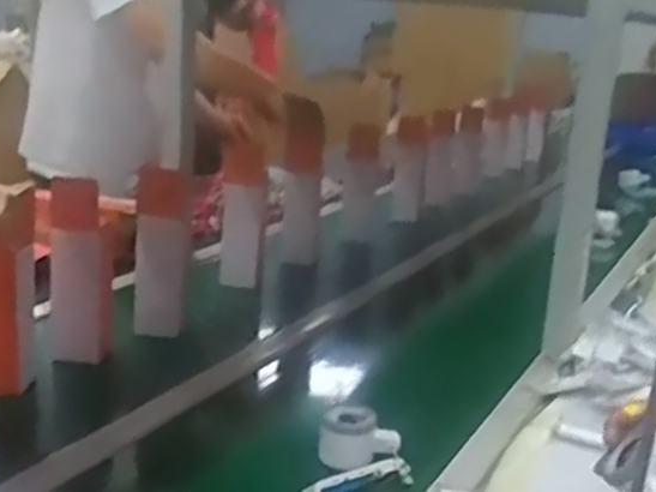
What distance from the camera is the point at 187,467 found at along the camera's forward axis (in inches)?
59.11

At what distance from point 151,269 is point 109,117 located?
70.3cm

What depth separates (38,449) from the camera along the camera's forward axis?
3.497 ft

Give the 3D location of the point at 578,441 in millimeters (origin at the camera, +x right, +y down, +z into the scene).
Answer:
(281, 218, 973)

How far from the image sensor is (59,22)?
172.2 cm

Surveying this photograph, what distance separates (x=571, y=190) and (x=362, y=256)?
2.016 feet

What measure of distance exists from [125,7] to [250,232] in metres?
0.566

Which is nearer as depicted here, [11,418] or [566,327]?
[11,418]

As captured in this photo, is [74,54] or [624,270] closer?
[74,54]

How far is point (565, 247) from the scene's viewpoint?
1.184 m

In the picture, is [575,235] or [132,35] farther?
[132,35]

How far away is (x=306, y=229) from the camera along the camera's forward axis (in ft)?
5.294

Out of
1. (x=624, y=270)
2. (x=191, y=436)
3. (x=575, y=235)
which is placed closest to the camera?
(x=575, y=235)

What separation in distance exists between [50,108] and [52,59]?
0.349 ft

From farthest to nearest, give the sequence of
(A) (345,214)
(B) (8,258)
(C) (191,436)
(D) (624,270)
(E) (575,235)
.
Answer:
(D) (624,270), (A) (345,214), (C) (191,436), (E) (575,235), (B) (8,258)

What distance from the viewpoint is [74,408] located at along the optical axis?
1163 millimetres

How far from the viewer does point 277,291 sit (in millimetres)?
1634

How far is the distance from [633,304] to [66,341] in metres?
0.970

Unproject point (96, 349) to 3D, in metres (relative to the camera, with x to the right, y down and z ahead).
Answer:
(-0.290, 0.130, 1.089)

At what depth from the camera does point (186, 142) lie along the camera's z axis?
1.441 m

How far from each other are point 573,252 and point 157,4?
3.088 ft

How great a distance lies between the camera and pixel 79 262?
1060 mm

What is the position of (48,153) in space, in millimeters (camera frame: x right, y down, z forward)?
(-589, -196, 1834)
